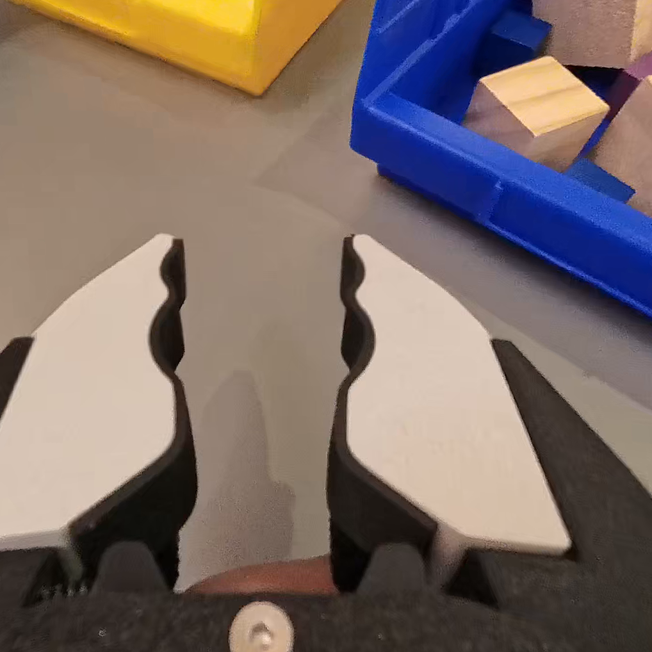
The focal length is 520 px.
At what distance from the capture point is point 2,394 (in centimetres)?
7.6

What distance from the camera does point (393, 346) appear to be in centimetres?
9.3

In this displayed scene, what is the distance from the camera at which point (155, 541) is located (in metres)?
0.075

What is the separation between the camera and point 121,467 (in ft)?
0.224

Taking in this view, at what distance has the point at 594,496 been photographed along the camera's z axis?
0.241 feet

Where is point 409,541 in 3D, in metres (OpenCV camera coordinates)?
(0.010, 0.027, 0.071)

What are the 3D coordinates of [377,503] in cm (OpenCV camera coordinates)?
(0.6, 2.3, 7.2)

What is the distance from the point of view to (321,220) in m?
0.234

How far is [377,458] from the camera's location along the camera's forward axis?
74 millimetres

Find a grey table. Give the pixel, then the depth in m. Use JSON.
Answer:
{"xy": [51, 198], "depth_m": 0.224}

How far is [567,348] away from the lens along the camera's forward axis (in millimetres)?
219

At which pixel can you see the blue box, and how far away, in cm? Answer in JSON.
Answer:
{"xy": [551, 198], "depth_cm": 18.5}
